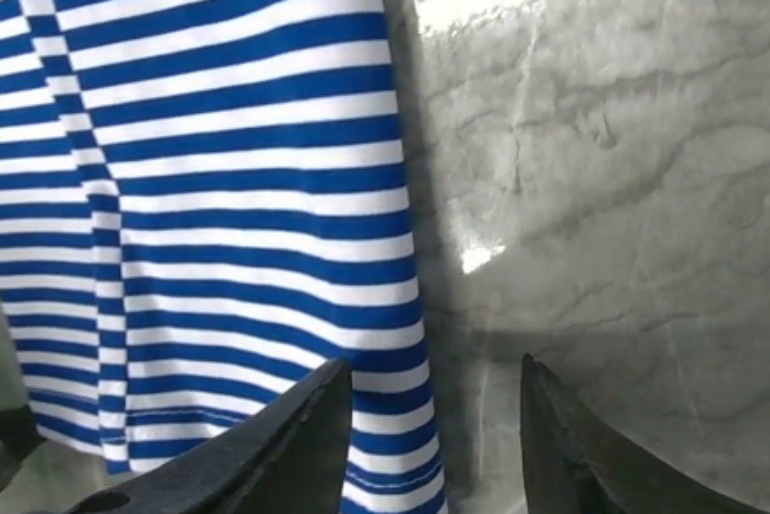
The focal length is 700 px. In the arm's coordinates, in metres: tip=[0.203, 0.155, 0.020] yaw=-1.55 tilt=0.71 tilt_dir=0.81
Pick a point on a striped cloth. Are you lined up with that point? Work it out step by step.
Striped cloth: at (151, 48)
Going straight down, the gripper lands at: (462, 356)
Error right in the picture ~ -0.081 m
Error up in the picture ~ 0.065 m
Picture right, in the arm's axes = (cos(yaw), sin(yaw)) = (cos(-1.55), sin(-1.55)) = (0.021, -1.000)
Picture up, in the arm's axes = (-sin(yaw), cos(yaw)) = (1.000, 0.021)
Move = error right * picture right + error up * picture up = -0.081 * (0.021, -1.000) + 0.065 * (1.000, 0.021) = (0.063, 0.082) m
Goal = tip + move = (0.203, 0.155) + (0.063, 0.082) = (0.266, 0.237) m
Distance to move = sqrt(0.063**2 + 0.082**2) = 0.103 m
Lined up (within 0.02 m)? 0.103 >= 0.02, so no
